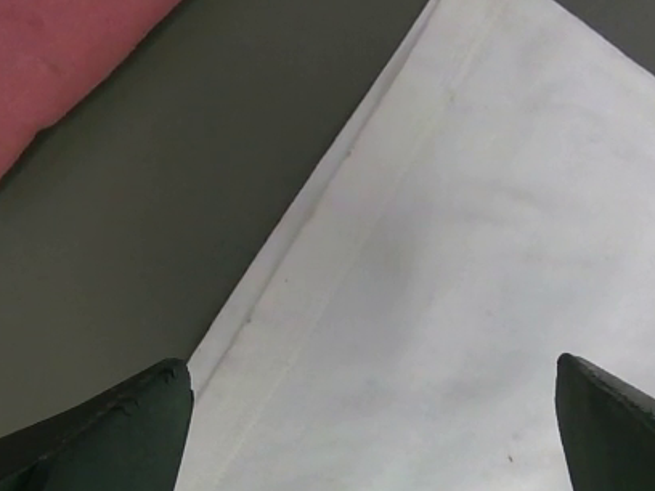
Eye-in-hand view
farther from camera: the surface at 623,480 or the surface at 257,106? the surface at 257,106
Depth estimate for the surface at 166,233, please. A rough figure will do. about 216 mm
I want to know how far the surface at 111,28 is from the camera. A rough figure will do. about 195 mm
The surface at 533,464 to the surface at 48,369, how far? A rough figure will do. about 172 mm
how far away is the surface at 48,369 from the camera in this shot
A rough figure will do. about 211 mm
